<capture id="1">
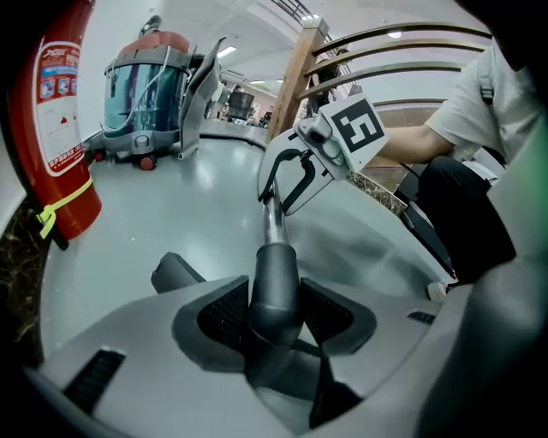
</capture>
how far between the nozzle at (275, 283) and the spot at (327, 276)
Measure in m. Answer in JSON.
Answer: {"value_m": 0.170}
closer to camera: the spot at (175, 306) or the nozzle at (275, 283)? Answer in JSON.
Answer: {"value": "spot at (175, 306)"}
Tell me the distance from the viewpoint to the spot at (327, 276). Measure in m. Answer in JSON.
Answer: {"value_m": 0.213}
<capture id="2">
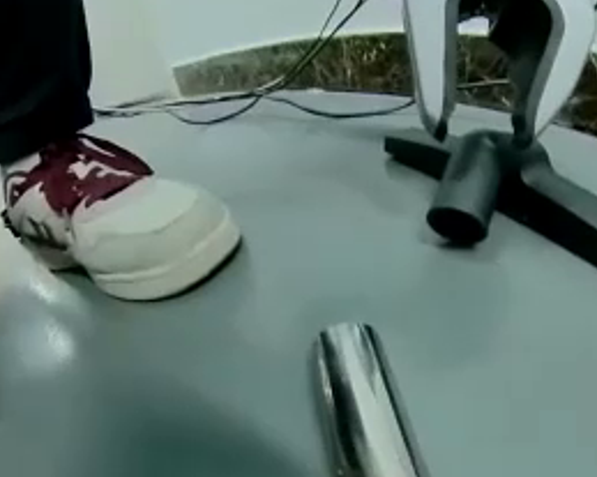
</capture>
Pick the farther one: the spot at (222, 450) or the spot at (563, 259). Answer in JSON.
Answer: {"value": "spot at (563, 259)"}
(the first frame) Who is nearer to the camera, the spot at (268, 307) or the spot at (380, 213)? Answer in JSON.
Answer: {"value": "spot at (268, 307)"}
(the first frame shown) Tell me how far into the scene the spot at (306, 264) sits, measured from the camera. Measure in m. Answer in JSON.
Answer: {"value_m": 0.223}
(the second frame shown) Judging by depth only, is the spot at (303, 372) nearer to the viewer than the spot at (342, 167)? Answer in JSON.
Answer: {"value": true}
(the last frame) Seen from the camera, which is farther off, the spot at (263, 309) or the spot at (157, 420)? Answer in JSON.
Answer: {"value": "spot at (263, 309)"}
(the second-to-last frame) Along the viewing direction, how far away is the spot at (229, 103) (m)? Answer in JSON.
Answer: {"value_m": 2.205}
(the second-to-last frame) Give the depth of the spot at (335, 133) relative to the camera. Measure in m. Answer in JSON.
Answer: {"value_m": 0.141}
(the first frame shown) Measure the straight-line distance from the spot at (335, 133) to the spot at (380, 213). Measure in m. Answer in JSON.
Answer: {"value_m": 0.694}
